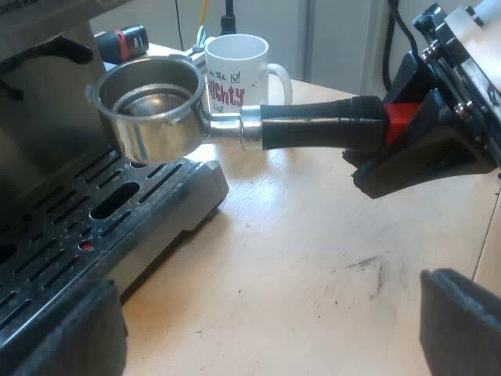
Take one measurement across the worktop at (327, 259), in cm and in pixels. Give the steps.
Real size ≈ 29.4 cm
Edges: (167, 259), (478, 259)
Size in pixels = 478 - 167 = 311 px
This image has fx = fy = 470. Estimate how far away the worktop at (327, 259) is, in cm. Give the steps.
Distance = focal length × real size / size in pixels = 470 × 29.4 / 311 = 44.4 cm
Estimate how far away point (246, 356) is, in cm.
37.5
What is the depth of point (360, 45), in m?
1.31
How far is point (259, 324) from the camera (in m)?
0.40
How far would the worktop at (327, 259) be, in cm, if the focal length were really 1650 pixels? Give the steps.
Distance = focal length × real size / size in pixels = 1650 × 29.4 / 311 = 156.0 cm
